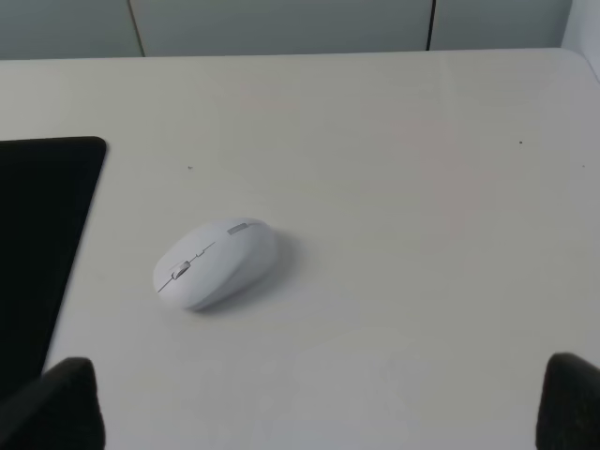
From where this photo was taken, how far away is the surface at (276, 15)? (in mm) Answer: 723 mm from the camera.
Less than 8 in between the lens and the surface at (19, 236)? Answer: no
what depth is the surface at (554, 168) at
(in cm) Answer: Looks like 51.7 cm.
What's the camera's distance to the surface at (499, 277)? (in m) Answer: 0.442 m, roughly.
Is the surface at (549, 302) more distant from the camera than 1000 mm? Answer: no
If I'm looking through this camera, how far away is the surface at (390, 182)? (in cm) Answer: Roughly 51.5 cm from the viewpoint.
